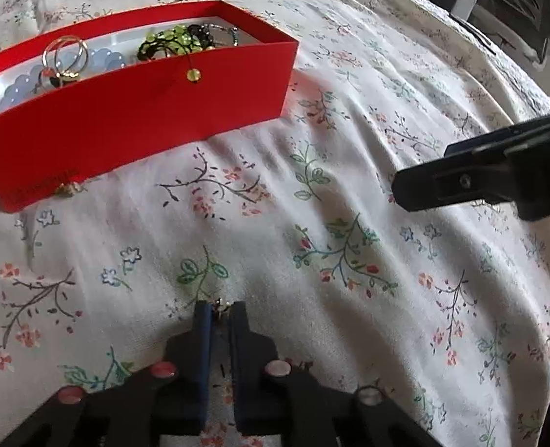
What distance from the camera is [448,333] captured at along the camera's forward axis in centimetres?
13.2

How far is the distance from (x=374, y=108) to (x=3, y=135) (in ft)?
0.80

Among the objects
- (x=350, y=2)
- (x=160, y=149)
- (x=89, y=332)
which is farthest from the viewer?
(x=350, y=2)

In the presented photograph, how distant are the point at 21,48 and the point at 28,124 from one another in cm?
9.0

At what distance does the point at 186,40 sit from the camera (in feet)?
0.45

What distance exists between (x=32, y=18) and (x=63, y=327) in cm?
34.8

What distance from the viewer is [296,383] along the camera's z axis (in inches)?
2.82

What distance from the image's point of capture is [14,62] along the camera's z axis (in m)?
0.11

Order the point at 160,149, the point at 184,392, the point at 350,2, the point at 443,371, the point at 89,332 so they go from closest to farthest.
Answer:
the point at 184,392
the point at 89,332
the point at 443,371
the point at 160,149
the point at 350,2

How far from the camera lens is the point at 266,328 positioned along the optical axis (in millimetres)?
116

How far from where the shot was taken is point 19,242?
0.10 m

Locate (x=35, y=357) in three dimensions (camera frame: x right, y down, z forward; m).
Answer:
(-0.092, 0.053, 0.081)

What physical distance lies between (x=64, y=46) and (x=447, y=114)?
0.34 metres

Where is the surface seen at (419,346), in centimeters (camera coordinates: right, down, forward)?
(7.1, 5.5, 12.1)

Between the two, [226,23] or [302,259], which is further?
[226,23]

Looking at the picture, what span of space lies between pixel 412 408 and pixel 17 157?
0.21 meters

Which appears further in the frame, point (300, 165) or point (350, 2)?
point (350, 2)

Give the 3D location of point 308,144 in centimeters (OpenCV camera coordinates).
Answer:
(2.2, -4.8, 18.2)

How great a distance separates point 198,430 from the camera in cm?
6.0

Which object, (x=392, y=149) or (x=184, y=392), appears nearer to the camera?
(x=184, y=392)

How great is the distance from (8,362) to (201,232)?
0.347 feet

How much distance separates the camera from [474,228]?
0.17 meters

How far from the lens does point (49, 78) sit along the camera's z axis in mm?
111
